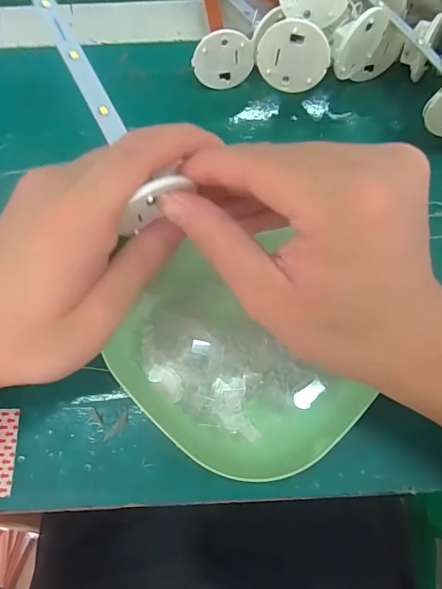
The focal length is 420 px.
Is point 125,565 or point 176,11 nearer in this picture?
point 176,11

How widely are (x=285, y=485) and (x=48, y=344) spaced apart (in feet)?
0.464

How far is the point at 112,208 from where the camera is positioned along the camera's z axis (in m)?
0.155

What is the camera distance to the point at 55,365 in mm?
173

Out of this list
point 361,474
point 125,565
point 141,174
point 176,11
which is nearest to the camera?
point 141,174

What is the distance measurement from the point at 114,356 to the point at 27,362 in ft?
0.175

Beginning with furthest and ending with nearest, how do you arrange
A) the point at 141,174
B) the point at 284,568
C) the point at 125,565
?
the point at 284,568 → the point at 125,565 → the point at 141,174

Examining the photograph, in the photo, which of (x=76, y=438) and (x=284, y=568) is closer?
(x=76, y=438)

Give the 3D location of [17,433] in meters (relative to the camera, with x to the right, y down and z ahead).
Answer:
(-0.110, 0.075, 0.227)

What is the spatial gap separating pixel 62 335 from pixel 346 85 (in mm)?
256

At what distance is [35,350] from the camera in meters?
0.165

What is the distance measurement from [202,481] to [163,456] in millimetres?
24

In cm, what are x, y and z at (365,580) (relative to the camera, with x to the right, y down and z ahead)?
(15.0, 29.6, 44.0)

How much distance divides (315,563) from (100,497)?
0.342 meters

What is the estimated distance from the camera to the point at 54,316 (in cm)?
15.9

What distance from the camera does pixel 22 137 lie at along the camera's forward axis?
0.934 feet

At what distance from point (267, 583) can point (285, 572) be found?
0.071 ft

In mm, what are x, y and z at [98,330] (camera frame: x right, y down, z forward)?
(-51, 15, 175)

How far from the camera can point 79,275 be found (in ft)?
0.509

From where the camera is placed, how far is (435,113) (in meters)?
0.242

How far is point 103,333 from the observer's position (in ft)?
0.586

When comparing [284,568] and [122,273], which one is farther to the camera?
[284,568]

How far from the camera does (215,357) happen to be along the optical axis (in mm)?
232
